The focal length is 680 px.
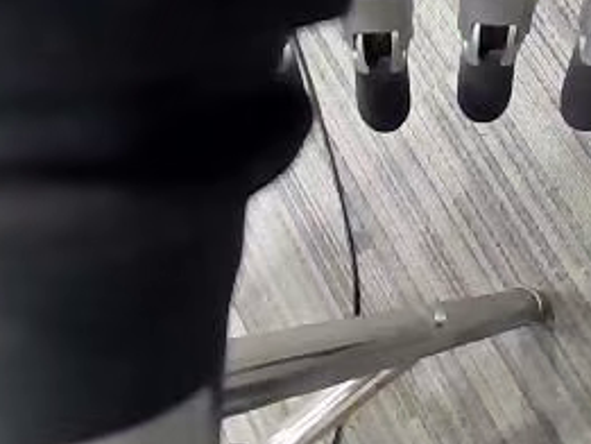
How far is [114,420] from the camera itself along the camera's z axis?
0.280 ft

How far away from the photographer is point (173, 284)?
0.245ft

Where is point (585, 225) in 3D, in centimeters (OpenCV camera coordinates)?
(26.1, 0.3, 59.1)

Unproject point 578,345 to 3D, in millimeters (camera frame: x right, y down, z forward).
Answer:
(257, 112, 590)

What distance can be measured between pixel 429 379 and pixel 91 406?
0.628 m

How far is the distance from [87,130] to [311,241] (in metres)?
0.712

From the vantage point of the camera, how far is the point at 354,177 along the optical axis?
735 millimetres

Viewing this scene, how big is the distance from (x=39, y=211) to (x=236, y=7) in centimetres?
2.4

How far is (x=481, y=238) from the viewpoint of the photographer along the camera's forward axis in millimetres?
648

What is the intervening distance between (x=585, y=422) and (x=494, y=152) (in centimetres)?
26.4

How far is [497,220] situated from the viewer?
2.097ft

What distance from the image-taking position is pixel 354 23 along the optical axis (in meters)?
0.152

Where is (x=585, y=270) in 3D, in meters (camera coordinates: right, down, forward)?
(0.261, 0.044, 0.589)

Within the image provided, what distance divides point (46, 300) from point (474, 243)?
61.3 cm

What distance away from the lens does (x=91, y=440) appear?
0.284ft

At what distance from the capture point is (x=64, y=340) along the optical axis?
0.247 feet

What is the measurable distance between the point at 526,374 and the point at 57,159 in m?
0.623

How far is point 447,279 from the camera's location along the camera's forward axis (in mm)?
666
